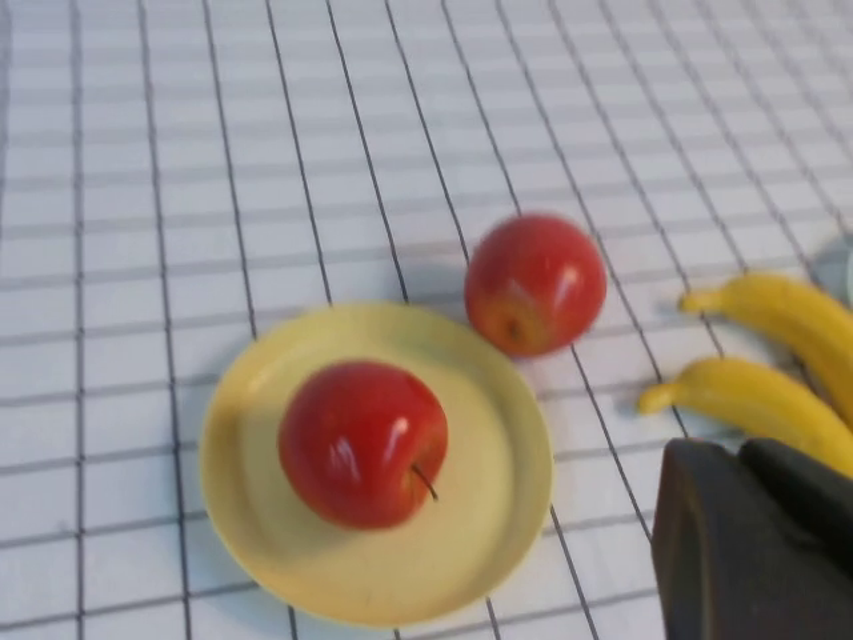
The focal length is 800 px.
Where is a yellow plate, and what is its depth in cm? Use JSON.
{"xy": [416, 572], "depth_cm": 40.9}
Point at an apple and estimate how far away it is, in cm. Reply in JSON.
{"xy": [363, 432], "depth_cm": 36.3}
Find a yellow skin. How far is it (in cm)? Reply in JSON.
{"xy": [739, 392], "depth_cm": 45.2}
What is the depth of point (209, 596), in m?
0.393
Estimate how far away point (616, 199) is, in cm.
58.6
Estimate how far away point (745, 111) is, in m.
0.661
